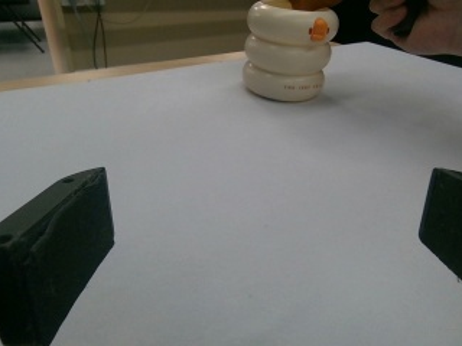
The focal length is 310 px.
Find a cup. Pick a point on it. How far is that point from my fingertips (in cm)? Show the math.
Where the fingertips would meet: at (260, 178), depth ≈ 11.2 cm
Cup: at (288, 49), depth ≈ 34.2 cm
Forward = object depth - fingertip depth = 34.2 - 11.2 = 23.0 cm
Right of the fingertips ≈ 5.1 cm
Down from the fingertips ≈ -13.8 cm
Total distance = sqrt(forward^2 + right^2 + down^2) = sqrt(23.0^2 + 5.1^2 + (-13.8)^2) = 27.3 cm
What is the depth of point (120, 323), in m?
0.148
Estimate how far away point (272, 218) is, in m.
0.214
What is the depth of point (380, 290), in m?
0.172
